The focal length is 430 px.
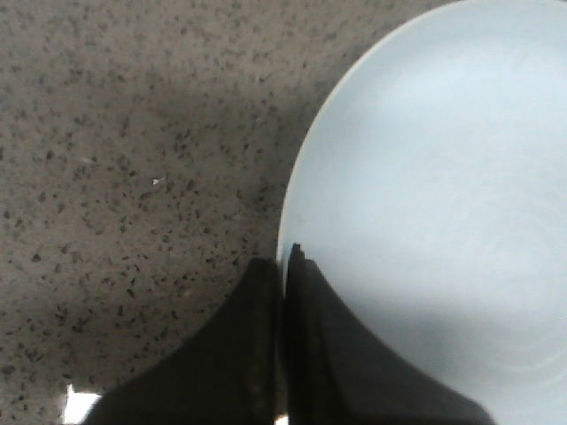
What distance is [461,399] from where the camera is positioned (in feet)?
0.205

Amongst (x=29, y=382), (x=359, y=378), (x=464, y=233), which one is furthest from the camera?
(x=464, y=233)

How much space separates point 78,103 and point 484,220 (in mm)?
157

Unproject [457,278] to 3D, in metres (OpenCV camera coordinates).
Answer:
(0.065, 0.032, 0.164)

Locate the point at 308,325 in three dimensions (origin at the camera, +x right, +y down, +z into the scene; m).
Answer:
(0.005, 0.027, 0.089)

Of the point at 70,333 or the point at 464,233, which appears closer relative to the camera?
the point at 70,333

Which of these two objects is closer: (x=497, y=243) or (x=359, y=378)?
(x=359, y=378)

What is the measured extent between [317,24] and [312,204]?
73 millimetres

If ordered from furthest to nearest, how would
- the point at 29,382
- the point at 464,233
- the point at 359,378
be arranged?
the point at 464,233
the point at 29,382
the point at 359,378

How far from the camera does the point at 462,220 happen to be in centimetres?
16.6

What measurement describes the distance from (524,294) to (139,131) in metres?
0.156

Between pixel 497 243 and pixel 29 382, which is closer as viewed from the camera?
pixel 29 382

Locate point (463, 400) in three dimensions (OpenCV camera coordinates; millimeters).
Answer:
(25, 30, 62)

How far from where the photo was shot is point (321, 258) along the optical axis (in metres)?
0.156

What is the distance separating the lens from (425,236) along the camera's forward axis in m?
0.164

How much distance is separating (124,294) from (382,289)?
3.56 inches

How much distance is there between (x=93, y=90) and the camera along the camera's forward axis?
160 millimetres

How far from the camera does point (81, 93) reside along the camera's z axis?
0.522 feet

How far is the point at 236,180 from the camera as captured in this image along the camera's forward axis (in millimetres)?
160

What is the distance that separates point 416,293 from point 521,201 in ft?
0.181

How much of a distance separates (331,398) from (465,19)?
0.145m

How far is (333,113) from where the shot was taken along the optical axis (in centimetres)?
16.2

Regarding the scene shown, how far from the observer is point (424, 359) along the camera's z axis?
0.157m
